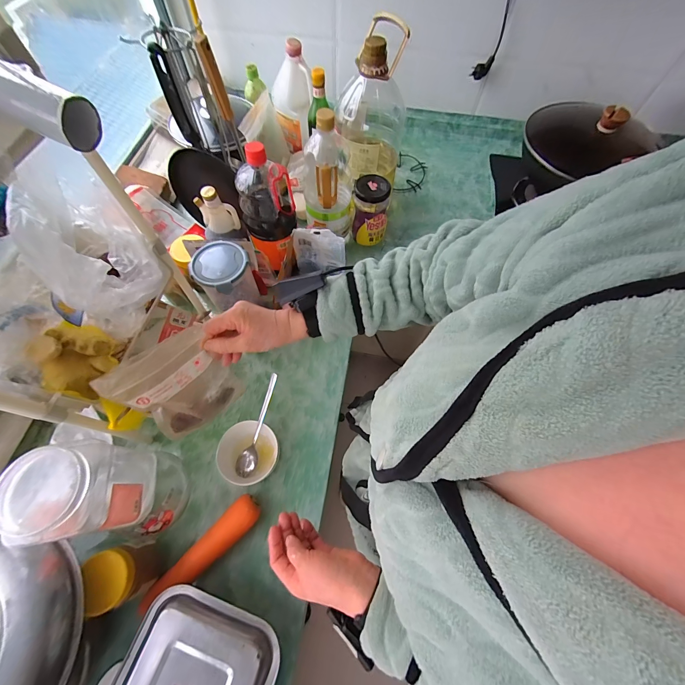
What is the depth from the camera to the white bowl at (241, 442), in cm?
56.4
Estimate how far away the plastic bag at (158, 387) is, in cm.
43.7
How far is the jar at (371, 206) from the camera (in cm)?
74.8
